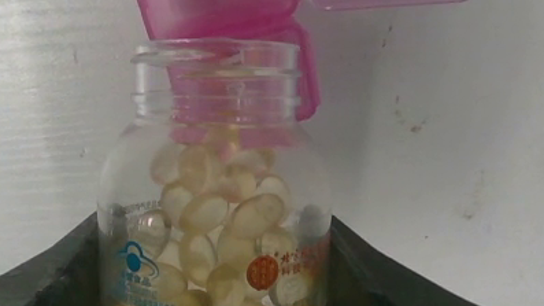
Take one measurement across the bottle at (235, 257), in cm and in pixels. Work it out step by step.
Physical size: about 4.5 cm
Edge pixels: (100, 257), (326, 257)
Size in pixels = 326 - 100 = 226 px
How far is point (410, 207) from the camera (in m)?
0.186
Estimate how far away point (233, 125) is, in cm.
10.2
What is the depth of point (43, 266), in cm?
9.7
